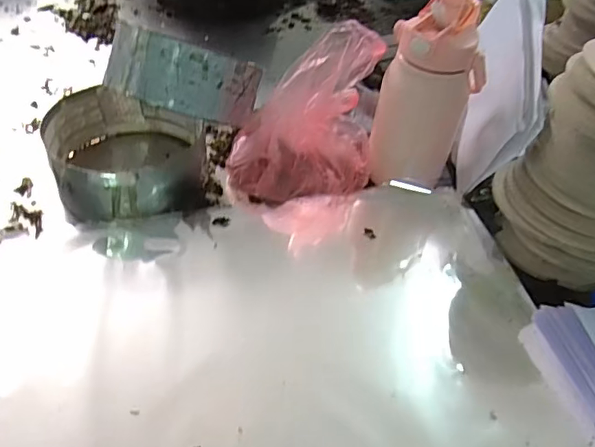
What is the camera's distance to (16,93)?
2.474ft

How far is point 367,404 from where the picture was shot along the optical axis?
46.4cm

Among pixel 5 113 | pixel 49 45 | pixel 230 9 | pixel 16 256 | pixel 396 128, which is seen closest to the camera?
pixel 16 256

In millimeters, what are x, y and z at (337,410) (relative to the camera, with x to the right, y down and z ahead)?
(35, 163, 457)

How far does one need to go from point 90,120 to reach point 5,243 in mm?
200

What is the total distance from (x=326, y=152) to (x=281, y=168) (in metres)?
0.06

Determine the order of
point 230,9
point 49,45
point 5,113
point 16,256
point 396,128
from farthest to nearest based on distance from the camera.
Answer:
point 230,9 > point 49,45 > point 5,113 > point 396,128 > point 16,256

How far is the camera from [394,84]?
0.60 metres

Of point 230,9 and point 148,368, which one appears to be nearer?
point 148,368

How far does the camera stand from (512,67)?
23.14 inches

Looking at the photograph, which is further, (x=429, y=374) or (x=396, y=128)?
(x=396, y=128)

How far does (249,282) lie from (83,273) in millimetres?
170

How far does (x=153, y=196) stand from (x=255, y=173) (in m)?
0.12

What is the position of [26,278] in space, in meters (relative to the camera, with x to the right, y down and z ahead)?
(-0.274, 0.056, 0.528)

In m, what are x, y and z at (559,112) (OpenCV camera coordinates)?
(0.253, -0.107, 0.505)

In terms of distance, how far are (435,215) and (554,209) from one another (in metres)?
0.14

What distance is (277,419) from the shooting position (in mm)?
445

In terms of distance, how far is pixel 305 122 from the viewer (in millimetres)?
614

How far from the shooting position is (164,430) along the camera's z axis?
16.89 inches

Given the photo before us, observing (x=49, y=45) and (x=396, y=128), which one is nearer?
(x=396, y=128)

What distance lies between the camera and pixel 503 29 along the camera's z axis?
24.95 inches

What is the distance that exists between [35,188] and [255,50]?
0.49 metres

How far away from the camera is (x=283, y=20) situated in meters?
1.00
